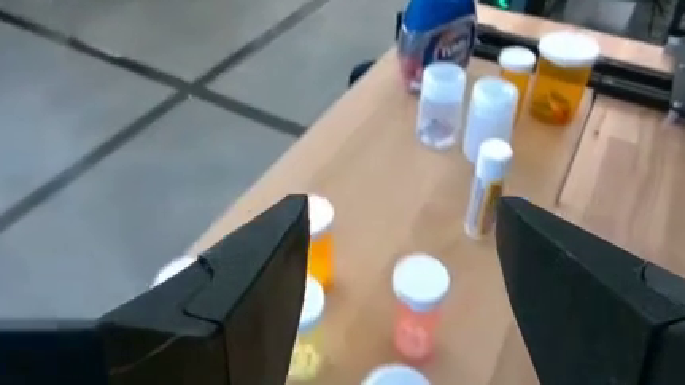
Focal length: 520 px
(1) is the white cap located at (420,280) more right than the gripper fingers
Solution: Yes.
(2) How big is the gap between the gripper tips and the blue-capped bottle?
Solution: Roughly 0.33 meters.
(3) At what distance from the camera does the white cap located at (420,280) appear?
Solution: Roughly 0.24 meters.
